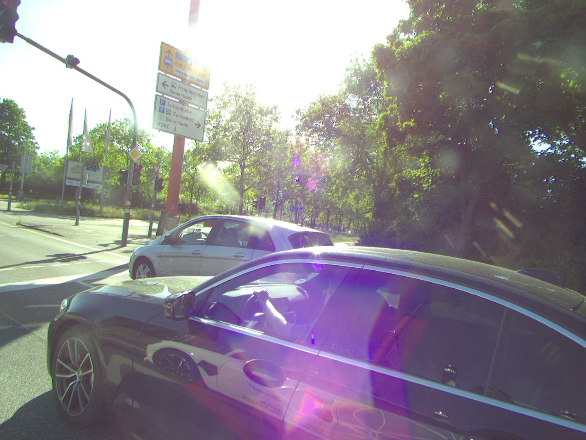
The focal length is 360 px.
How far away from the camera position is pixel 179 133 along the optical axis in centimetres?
1327

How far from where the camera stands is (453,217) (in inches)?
624

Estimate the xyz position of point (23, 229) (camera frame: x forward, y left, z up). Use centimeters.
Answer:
(1568, 1150, -39)

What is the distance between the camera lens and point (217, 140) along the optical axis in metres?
34.7

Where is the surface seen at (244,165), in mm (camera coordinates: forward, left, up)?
(36967, 4886, 5315)

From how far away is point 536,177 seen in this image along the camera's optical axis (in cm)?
1404

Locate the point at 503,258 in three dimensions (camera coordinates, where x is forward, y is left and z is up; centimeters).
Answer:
(1260, -742, -129)

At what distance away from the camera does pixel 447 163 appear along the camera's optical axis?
11827 mm

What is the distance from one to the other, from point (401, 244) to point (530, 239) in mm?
4647

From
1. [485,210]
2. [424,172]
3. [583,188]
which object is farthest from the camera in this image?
[485,210]

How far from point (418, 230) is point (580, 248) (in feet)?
18.1

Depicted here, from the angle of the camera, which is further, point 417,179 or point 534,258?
point 417,179

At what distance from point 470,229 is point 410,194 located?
2.90 m

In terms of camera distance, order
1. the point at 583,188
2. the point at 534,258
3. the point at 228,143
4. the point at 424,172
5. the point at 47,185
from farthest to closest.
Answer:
the point at 47,185, the point at 228,143, the point at 424,172, the point at 534,258, the point at 583,188

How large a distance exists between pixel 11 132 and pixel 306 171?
48.7 m

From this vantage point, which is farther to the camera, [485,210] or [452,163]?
[485,210]

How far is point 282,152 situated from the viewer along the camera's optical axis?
112 ft

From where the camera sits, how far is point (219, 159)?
33991 millimetres

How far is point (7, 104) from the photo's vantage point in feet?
184

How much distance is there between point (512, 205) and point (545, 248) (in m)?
4.33

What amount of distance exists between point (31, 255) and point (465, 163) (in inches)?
508

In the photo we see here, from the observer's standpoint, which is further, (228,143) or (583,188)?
(228,143)

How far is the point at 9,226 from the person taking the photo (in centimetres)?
1596
